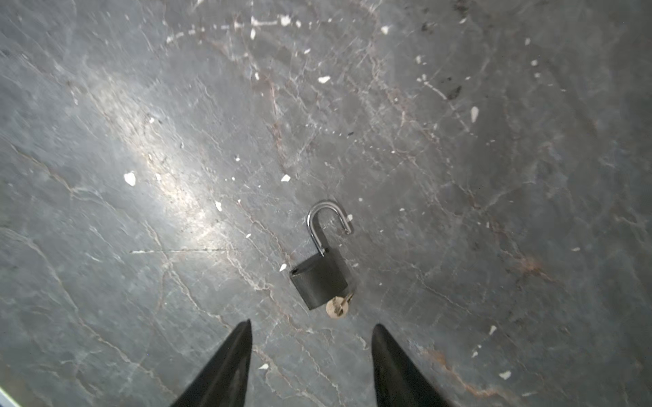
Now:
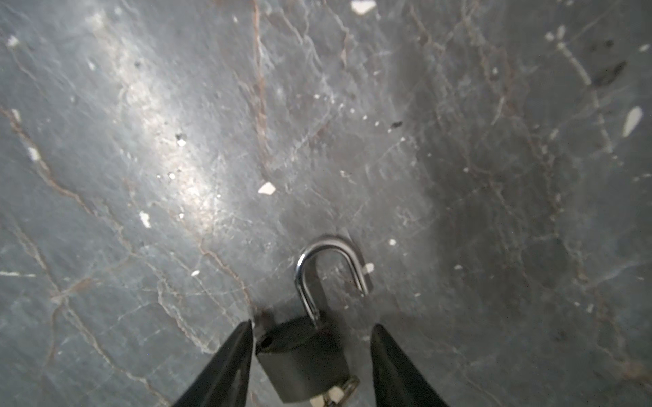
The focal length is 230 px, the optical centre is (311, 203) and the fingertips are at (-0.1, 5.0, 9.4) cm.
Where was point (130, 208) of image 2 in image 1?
[210, 200]
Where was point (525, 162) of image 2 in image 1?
[424, 143]
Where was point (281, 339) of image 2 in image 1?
[303, 267]
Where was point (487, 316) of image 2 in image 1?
[427, 239]
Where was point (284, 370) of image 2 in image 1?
[308, 285]
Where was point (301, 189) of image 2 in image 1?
[304, 175]
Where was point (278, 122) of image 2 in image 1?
[288, 141]
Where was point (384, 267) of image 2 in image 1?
[358, 215]
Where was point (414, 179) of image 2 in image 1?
[365, 161]
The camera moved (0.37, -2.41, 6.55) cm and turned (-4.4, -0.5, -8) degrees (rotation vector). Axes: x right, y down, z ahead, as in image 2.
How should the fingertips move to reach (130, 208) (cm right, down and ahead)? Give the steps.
Same point in image 1: (210, 200)
Lens distortion: small
Corrected for the turn = (210, 200) rotated by (4.4, 0.5, 8) degrees = (214, 168)
Disparity in x = 214 - 130 = 84 px
Pixels from centre = 214 - 311 = -97 px
Depth = (focal length * move right - pixels from centre * move ahead) / disparity = (230 * 0.37 - (-97) * 6.55) / 84 = (85.1 - (-635.35)) / 84 = 720.45 / 84 = 8.6 cm
Right of the camera = (x - centre x) * depth / focal length = (130 - 311) * 8.6 / 230 = -6.8 cm
Down from the camera = (y - centre y) * depth / focal length = (208 - 203) * 8.6 / 230 = 0.2 cm
Offset = (right, down, depth) - fingertips = (-6.8, 0.2, 8.6) - (-0.1, 5.0, 9.4) = (-6.7, -4.8, -0.8) cm
Between the fingers? no
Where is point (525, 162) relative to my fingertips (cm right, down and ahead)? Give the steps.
Same point in image 1: (424, 143)
Lens distortion: small
Corrected for the turn = (424, 143) rotated by (4.4, 0.5, 8) degrees = (438, 141)
Disparity in x = 438 - 525 = -87 px
Pixels from centre = 438 - 311 = 127 px
Depth = (focal length * move right - pixels from centre * move ahead) / disparity = (230 * 0.37 - 127 * 6.55) / (-87) = (85.1 - 831.85) / (-87) = -746.75 / (-87) = 8.6 cm
Right of the camera = (x - centre x) * depth / focal length = (525 - 311) * 8.6 / 230 = 8.0 cm
Down from the camera = (y - centre y) * depth / focal length = (162 - 203) * 8.6 / 230 = -1.5 cm
Offset = (right, down, depth) - fingertips = (8.0, -1.5, 8.6) - (-0.1, 5.0, 9.4) = (8.1, -6.5, -0.8) cm
Between the fingers? no
